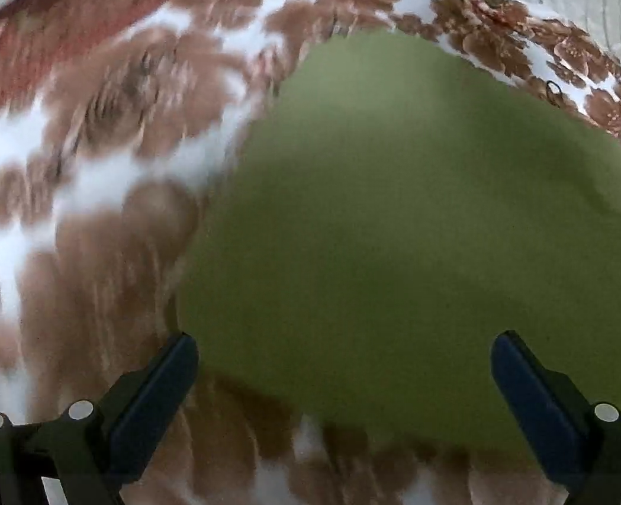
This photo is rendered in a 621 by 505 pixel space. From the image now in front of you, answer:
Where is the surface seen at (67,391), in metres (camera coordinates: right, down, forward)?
(-0.150, 0.085, 0.173)

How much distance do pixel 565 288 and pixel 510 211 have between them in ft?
0.255

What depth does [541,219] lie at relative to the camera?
25.8 centimetres

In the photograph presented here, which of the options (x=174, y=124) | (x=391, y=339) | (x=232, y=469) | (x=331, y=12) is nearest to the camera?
(x=232, y=469)

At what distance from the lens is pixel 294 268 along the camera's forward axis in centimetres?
21.7

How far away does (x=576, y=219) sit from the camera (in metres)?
0.263

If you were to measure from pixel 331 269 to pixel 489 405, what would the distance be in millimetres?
136

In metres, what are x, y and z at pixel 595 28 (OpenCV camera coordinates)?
(0.634, -0.506, 0.507)

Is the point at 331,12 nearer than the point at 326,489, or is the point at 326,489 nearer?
the point at 326,489

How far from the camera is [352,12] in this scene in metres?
0.441

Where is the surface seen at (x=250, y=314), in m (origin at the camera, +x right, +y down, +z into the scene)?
(-0.035, 0.036, 0.206)

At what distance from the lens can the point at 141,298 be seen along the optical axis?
8.42 inches

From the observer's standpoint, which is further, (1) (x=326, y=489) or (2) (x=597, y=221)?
(2) (x=597, y=221)

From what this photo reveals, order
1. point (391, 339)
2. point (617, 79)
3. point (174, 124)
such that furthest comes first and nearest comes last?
point (617, 79), point (174, 124), point (391, 339)

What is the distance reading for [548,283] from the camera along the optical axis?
232 millimetres

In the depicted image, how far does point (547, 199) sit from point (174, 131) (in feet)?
1.091

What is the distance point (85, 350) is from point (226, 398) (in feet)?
0.311

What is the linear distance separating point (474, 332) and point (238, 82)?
299 mm

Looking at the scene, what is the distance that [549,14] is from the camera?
1.754 ft

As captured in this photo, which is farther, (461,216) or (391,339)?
(461,216)

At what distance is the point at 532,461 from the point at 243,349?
0.712 feet

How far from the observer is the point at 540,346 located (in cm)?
21.2

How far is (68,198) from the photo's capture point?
9.22 inches
